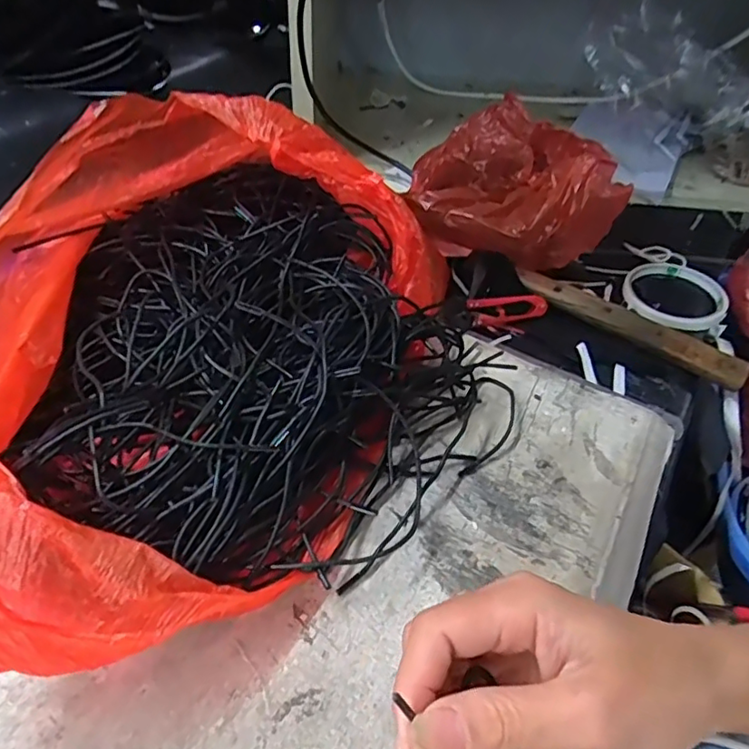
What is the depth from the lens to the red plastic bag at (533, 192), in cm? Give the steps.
Opposite edges: (446, 256), (591, 140)
Actual size parallel to the image plane: about 17.0 cm
Size in pixels = sqrt((591 - 446)^2 + (256 - 140)^2) = 186 px
Focal length: about 590 px
Depth = focal length * actual size / size in pixels = 590 * 17.0 / 186 = 53.9 cm
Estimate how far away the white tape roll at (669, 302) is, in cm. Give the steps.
Opposite edges: (623, 281), (727, 312)
Actual size parallel to the image plane: about 9.7 cm
Size in pixels = sqrt((727 - 623)^2 + (312 - 281)^2) = 109 px
Depth = focal length * actual size / size in pixels = 590 * 9.7 / 109 = 52.5 cm
